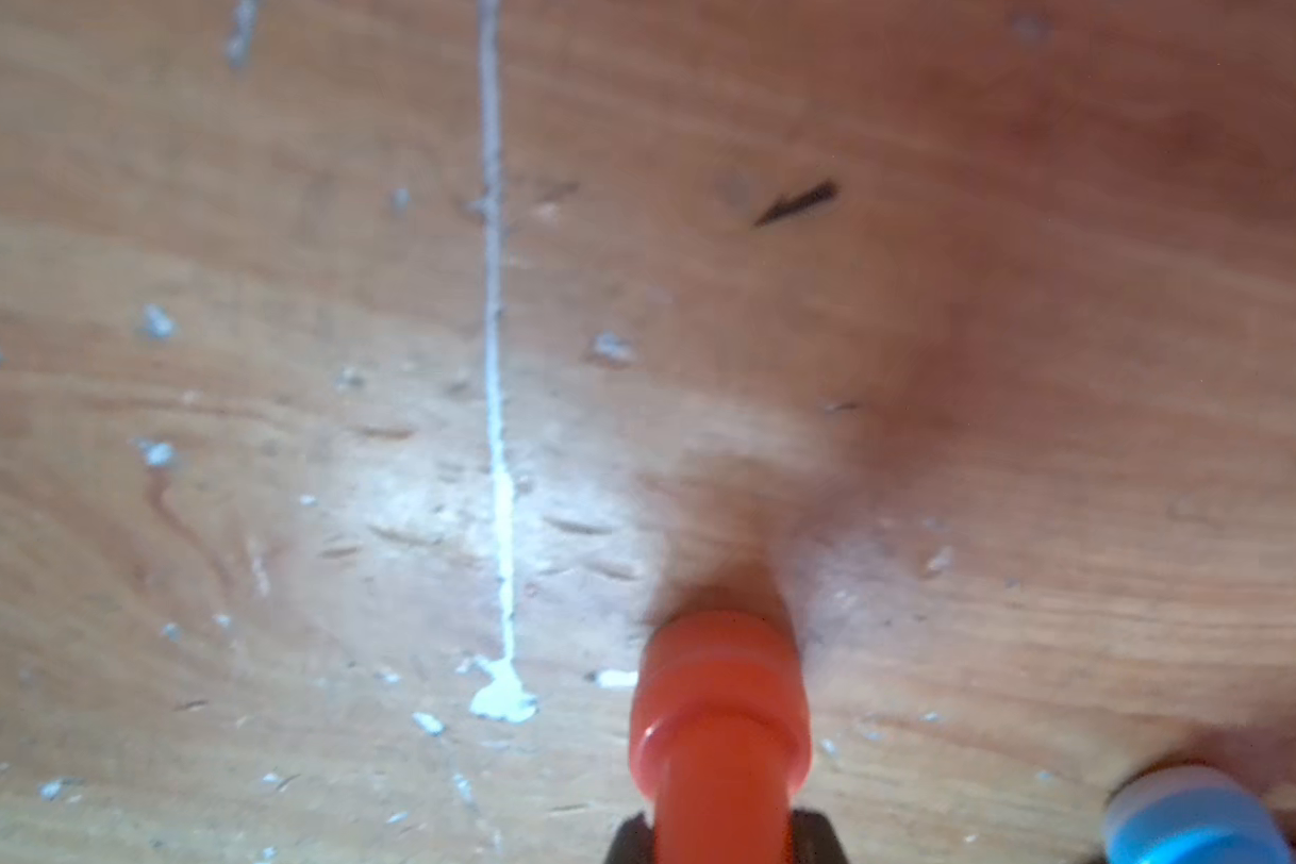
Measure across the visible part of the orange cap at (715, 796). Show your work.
Real span ≈ 1.9 cm
Edges: (645, 796), (792, 796)
Span in the image = 792 − 645 = 147 px
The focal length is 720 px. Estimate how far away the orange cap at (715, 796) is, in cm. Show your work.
Distance = focal length × real span / span in the image = 720 × 1.9 / 147 = 9.3 cm
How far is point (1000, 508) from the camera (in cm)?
9.9
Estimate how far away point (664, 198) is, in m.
0.08
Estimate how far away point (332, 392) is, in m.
0.09
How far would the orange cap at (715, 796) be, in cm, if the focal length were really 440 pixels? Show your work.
Distance = focal length × real span / span in the image = 440 × 1.9 / 147 = 5.7 cm
